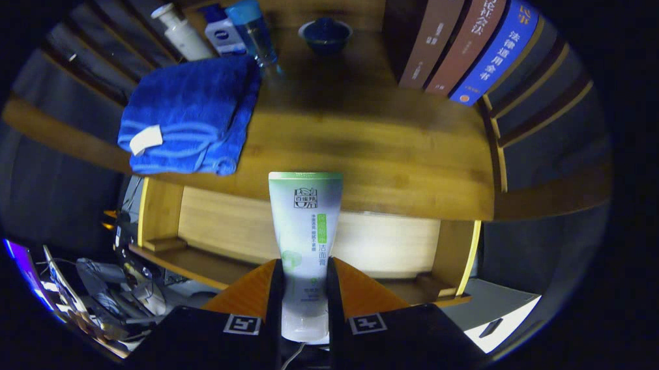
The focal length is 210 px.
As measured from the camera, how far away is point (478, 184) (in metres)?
0.231

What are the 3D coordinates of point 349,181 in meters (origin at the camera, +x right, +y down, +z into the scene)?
(0.022, -0.004, 0.238)

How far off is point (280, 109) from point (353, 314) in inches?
10.35

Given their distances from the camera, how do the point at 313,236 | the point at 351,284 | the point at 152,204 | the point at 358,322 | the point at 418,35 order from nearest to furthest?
1. the point at 358,322
2. the point at 351,284
3. the point at 313,236
4. the point at 418,35
5. the point at 152,204

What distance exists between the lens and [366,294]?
0.094m

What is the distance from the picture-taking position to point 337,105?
25.5cm

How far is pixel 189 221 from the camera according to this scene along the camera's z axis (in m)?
0.346

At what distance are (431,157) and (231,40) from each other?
33.5 centimetres

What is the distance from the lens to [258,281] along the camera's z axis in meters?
0.104

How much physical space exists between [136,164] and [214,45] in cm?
24.0

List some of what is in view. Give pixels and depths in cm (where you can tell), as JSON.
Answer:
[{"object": "folded blue towel", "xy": [188, 116], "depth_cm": 18.8}, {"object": "small blue bottle", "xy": [223, 32], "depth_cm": 19.5}, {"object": "table", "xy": [380, 149], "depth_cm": 24.4}, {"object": "blue-capped bottle", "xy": [256, 32], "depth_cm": 18.5}, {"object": "dark blue lidded bowl", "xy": [326, 35], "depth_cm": 23.9}, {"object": "white pump bottle", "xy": [181, 32]}]

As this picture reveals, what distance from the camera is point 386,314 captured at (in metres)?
0.068

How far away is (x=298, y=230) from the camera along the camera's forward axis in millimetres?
128

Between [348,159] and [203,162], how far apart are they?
0.562 ft

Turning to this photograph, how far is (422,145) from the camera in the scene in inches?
9.58

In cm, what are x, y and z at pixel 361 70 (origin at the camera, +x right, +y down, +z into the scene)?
(5.1, -18.9, 26.5)

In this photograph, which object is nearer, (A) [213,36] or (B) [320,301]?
(B) [320,301]

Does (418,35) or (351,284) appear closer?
(351,284)
